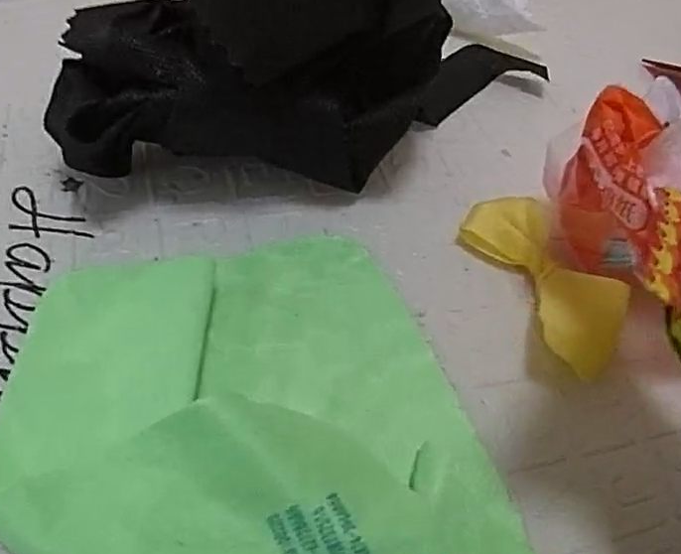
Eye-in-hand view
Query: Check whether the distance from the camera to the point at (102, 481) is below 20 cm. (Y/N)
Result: Y
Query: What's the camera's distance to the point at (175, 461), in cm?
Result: 11.8 cm
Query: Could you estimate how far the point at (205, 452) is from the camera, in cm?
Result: 11.9 cm
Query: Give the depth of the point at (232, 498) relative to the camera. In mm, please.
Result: 116 mm
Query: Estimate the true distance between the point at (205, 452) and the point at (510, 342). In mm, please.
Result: 91 mm
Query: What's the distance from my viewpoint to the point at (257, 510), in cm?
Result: 11.6 cm
